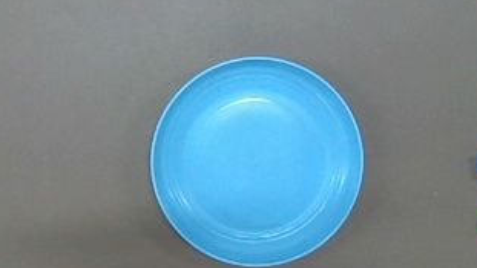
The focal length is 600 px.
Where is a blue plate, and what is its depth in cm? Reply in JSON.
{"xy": [256, 158], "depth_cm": 57.0}
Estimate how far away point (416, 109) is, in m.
0.570
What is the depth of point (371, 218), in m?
0.576
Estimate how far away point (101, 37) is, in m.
0.576
